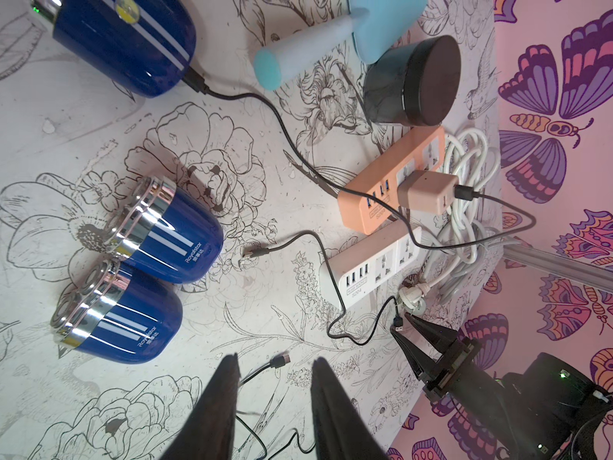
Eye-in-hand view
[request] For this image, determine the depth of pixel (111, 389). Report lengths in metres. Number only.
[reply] 0.190
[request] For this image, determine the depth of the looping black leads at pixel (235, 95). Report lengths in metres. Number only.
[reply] 0.184
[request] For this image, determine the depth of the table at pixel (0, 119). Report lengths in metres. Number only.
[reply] 0.115
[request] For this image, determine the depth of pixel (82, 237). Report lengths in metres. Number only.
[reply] 0.151
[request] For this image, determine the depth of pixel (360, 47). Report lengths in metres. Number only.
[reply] 0.246
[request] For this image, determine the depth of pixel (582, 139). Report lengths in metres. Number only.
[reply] 0.496
